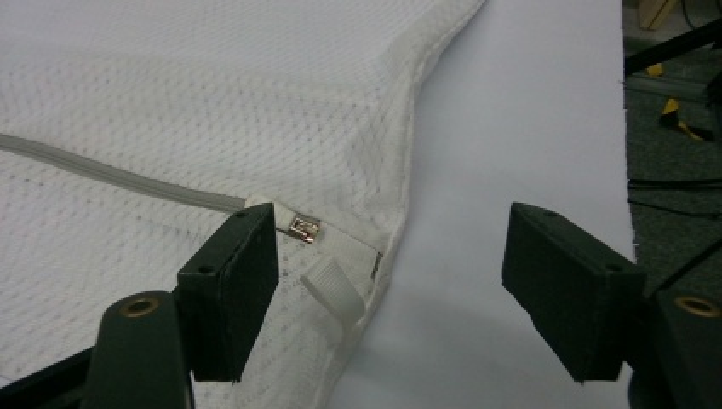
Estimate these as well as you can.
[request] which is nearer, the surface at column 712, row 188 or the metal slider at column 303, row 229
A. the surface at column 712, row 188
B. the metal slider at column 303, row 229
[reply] B
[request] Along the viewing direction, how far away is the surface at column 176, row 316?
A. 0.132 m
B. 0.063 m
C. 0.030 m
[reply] B
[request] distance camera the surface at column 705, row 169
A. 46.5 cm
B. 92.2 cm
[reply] B
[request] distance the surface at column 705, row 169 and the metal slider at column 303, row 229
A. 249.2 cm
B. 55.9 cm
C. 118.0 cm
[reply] C
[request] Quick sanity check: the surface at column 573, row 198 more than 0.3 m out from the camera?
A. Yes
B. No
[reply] B
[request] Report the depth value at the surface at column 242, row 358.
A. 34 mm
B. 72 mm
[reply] B
